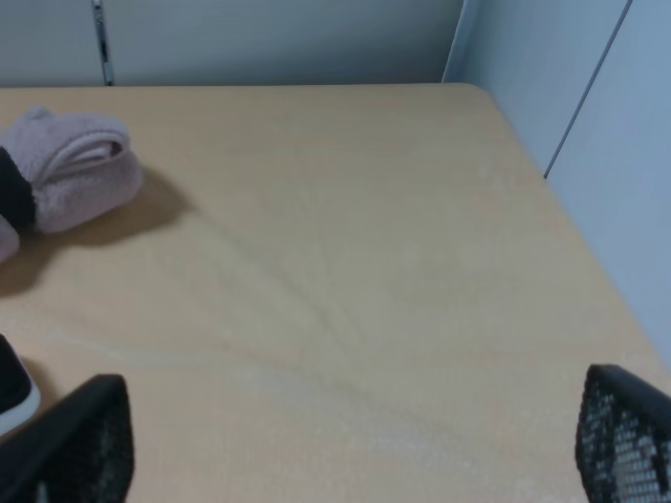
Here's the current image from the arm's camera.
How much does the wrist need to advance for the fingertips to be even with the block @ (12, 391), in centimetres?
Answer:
Roughly 22.3 centimetres.
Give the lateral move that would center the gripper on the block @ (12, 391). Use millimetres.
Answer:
Left 186 millimetres.
